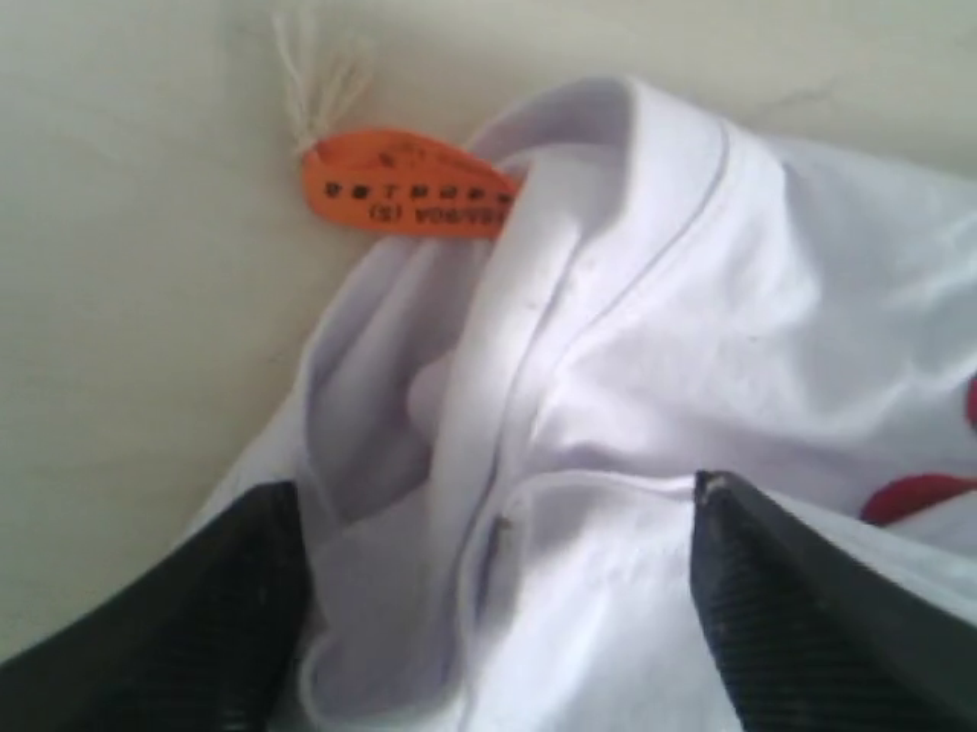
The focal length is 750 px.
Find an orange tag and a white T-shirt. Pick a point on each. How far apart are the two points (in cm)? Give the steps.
Orange tag: pixel (391, 182), depth ~ 13.2 cm
White T-shirt: pixel (699, 293), depth ~ 13.7 cm
Gap in the image plane ~ 5.9 cm
Depth gap = 13.7 - 13.2 = 0.5 cm
Total distance = sqrt(gap in the image plane**2 + depth gap**2) = sqrt(5.9**2 + 0.5**2) = 5.9 cm
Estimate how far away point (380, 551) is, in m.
0.12
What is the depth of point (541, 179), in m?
0.12
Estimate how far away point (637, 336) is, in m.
0.14
